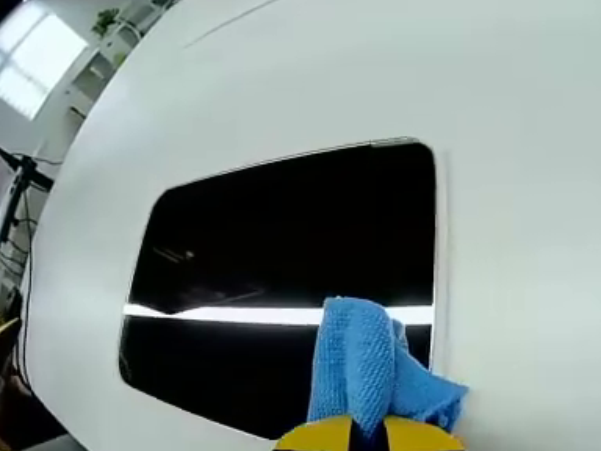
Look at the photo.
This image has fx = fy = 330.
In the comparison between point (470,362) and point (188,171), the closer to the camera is point (470,362).
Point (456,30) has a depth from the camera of 20.6 centimetres.
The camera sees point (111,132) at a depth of 47.7 centimetres.
